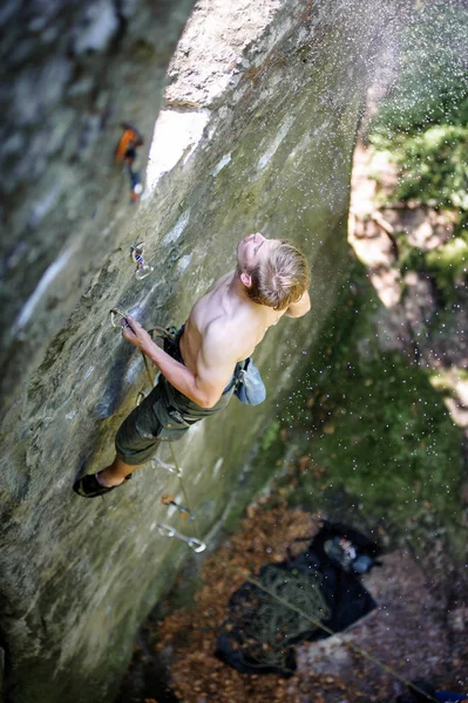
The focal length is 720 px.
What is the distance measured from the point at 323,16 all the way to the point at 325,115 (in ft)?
3.17

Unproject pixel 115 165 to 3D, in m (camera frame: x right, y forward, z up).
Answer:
(-0.28, 1.72, 0.44)

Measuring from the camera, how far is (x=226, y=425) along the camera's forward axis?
5867 mm

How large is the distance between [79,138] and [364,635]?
565 cm

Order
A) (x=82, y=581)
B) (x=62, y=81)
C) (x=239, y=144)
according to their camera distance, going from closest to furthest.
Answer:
1. (x=62, y=81)
2. (x=239, y=144)
3. (x=82, y=581)

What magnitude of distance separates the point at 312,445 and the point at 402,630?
179 centimetres

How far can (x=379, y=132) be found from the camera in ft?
20.6

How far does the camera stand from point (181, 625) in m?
6.26

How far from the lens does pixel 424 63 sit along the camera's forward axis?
604 cm

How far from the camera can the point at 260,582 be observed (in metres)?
6.45

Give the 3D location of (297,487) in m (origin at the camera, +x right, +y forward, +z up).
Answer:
(0.60, 6.80, -1.29)

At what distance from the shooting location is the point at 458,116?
6.47m

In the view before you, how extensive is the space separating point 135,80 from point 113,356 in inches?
68.1

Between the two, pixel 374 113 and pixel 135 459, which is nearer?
pixel 135 459

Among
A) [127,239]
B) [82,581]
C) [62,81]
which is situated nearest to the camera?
[62,81]

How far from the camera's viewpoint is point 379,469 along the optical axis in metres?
6.63

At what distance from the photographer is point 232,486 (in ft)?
22.2

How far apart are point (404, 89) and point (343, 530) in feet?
12.9

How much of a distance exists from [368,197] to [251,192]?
2.72m

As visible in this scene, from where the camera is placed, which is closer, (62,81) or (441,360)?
(62,81)

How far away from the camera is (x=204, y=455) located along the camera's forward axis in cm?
557

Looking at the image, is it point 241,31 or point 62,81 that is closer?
point 62,81

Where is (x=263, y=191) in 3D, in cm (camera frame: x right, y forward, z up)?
(18, 434, 96)
